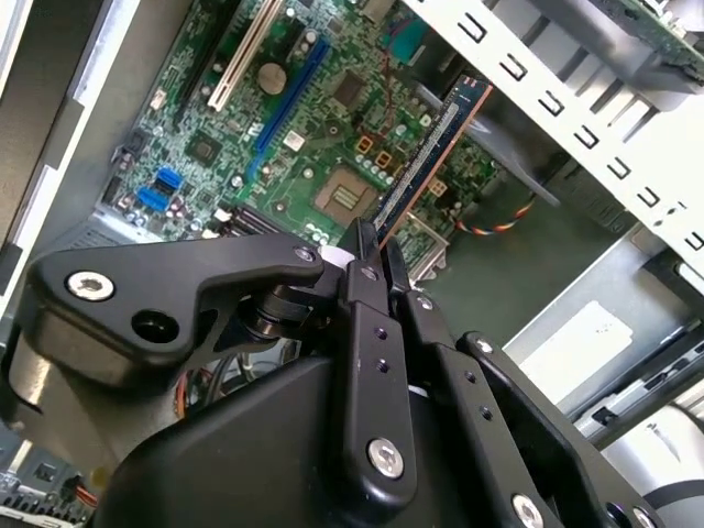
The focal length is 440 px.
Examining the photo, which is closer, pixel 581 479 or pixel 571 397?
pixel 581 479

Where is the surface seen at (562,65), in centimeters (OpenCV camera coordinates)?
(15.8, -14.8, 32.2)

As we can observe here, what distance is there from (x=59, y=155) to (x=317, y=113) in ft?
0.60

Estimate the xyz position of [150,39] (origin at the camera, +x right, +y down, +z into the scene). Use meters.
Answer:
(-0.121, -0.135, 0.260)

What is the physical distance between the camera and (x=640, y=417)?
0.863ft

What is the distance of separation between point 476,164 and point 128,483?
1.099 ft

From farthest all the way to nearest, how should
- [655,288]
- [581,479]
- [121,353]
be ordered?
[655,288], [581,479], [121,353]

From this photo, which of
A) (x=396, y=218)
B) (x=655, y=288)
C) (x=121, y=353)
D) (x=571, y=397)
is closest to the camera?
(x=121, y=353)

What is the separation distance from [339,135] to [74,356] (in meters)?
0.29

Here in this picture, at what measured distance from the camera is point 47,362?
0.07 m

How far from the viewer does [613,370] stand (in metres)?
0.26

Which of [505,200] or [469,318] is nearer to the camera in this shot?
[469,318]

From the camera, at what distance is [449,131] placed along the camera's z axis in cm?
13.5

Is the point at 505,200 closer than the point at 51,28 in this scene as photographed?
No

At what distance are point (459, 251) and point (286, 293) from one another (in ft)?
0.88

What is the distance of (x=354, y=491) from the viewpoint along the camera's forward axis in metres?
0.06

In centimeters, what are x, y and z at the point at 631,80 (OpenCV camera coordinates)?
(21.2, -13.8, 32.5)

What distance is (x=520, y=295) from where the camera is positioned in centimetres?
26.2

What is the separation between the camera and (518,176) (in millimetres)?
201

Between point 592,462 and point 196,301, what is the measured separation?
83mm

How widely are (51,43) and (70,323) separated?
14.8cm

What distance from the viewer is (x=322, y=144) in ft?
1.09

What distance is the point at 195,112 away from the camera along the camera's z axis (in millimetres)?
318
